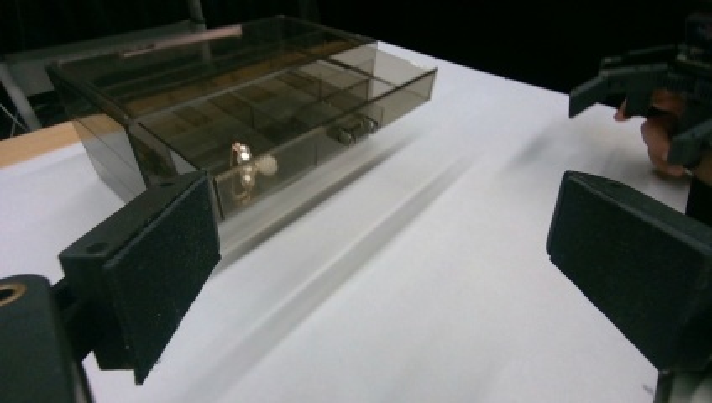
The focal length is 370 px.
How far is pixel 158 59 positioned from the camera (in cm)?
31.9

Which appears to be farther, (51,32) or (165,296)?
(51,32)

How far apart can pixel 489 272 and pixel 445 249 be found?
3.6 cm

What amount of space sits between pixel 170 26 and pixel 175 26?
21mm

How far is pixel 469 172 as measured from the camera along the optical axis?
0.37 meters

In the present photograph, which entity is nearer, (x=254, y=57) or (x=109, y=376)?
(x=109, y=376)

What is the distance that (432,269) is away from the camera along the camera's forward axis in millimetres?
270

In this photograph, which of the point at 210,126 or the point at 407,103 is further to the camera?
the point at 407,103

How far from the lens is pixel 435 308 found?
9.57 inches

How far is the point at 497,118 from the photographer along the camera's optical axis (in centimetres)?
46.3

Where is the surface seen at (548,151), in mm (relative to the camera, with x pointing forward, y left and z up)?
(406, -215, 56)

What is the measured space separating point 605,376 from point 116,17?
1.97m

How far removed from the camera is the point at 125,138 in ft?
0.72

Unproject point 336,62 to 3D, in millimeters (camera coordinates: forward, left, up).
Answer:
(318, 17, 121)

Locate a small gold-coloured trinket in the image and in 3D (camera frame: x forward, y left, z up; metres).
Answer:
(244, 168), at (0.196, 0.060, 0.018)

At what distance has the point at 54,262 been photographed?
0.26m

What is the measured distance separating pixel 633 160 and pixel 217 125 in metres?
0.43

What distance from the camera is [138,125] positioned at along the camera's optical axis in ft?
0.69
